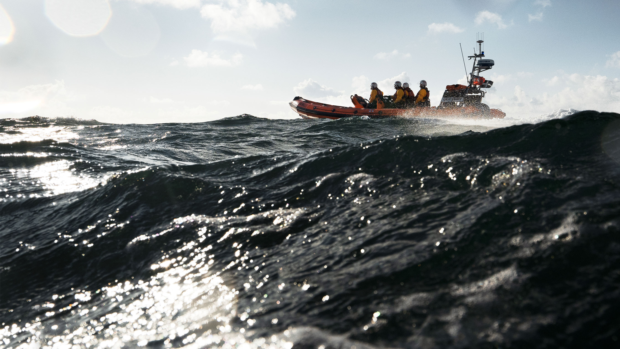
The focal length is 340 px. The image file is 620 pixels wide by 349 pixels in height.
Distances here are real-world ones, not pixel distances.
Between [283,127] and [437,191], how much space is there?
39.9 feet

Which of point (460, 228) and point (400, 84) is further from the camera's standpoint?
point (400, 84)

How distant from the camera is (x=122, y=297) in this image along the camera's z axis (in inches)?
79.8

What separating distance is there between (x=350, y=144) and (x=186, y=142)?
712cm

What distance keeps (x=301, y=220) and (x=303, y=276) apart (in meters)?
0.74

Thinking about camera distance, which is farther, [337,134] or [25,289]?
[337,134]

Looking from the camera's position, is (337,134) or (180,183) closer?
(180,183)

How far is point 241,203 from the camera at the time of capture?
9.82ft

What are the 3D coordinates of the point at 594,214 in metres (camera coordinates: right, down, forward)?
(1.42, 0.20, 1.69)

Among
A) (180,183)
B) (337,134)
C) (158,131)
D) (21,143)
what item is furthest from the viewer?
(158,131)

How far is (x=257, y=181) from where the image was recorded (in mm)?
3520

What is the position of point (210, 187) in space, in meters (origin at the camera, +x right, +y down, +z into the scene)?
(-1.01, 0.13, 3.43)

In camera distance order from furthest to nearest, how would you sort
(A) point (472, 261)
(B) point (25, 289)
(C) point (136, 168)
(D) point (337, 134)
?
(D) point (337, 134) → (C) point (136, 168) → (B) point (25, 289) → (A) point (472, 261)

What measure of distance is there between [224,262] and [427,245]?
1.22 metres

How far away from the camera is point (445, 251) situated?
5.47ft

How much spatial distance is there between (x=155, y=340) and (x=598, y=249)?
6.52ft

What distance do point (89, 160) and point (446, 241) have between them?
241 inches

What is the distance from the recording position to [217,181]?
362 centimetres

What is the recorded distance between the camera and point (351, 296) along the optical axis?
150 centimetres

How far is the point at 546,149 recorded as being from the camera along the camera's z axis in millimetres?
2799

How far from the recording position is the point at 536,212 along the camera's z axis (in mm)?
1826

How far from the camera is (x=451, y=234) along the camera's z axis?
1.80 meters

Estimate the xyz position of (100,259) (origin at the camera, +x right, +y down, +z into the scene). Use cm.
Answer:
(-154, 62, 249)
